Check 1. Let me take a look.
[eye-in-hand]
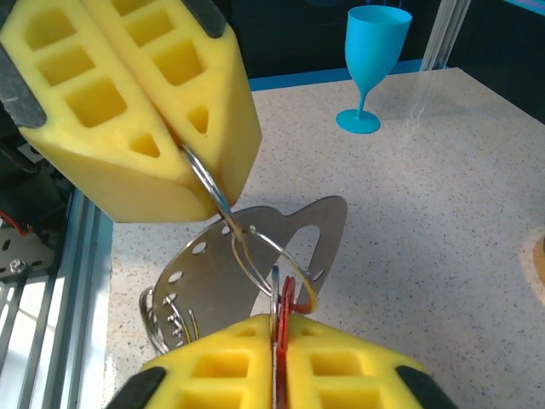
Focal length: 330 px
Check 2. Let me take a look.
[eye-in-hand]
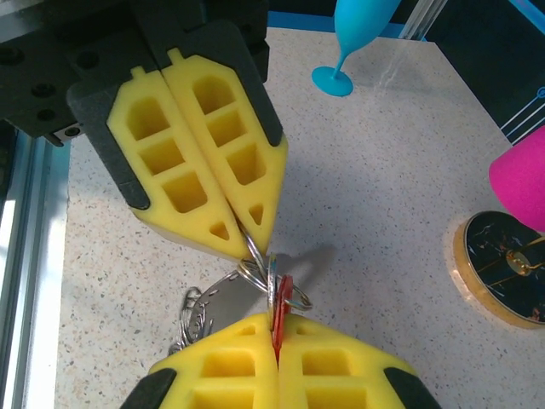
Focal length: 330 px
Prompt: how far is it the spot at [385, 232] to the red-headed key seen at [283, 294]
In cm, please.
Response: Best guess: 36 centimeters.

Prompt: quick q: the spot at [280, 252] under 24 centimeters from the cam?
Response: no

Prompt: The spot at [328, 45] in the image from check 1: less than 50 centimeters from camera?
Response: no

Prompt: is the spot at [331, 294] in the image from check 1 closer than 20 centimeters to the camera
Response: no

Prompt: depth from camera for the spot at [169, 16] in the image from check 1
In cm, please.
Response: 8 centimeters from the camera.

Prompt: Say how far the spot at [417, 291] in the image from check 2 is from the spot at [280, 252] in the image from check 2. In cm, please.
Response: Best guess: 17 centimeters.

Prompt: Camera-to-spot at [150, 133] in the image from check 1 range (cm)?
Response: 7 centimeters, roughly.

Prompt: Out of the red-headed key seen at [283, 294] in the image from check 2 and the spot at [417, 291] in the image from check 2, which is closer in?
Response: Looks like the red-headed key seen at [283, 294] in the image from check 2.

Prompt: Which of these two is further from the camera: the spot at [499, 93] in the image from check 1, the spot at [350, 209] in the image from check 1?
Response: My answer is the spot at [499, 93] in the image from check 1.

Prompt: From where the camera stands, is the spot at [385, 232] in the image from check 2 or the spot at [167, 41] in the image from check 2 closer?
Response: I'd say the spot at [167, 41] in the image from check 2.

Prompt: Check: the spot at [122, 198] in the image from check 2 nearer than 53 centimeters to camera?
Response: yes

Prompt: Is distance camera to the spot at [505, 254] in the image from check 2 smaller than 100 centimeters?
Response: yes

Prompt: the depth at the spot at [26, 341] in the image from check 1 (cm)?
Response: Roughly 30 centimeters.

